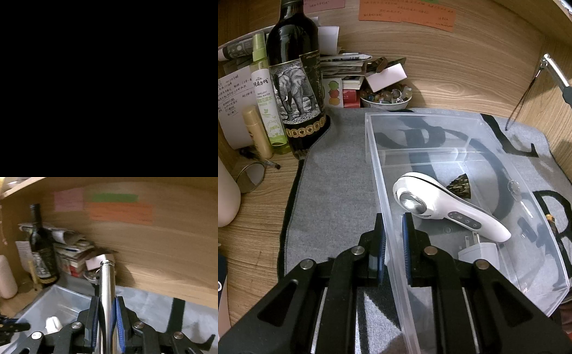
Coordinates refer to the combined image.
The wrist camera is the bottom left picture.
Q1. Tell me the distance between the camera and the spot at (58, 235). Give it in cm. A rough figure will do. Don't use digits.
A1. thirty-five centimetres

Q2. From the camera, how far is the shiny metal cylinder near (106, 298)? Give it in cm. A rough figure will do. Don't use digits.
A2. twelve centimetres

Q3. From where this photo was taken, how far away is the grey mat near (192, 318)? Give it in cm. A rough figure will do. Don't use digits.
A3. twenty-eight centimetres

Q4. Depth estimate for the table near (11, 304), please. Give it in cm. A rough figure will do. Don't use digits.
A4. thirty-four centimetres

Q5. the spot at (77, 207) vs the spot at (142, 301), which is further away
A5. the spot at (77, 207)

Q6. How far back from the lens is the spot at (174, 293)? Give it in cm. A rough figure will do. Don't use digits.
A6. forty centimetres

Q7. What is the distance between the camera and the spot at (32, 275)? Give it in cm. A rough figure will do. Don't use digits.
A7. forty-three centimetres

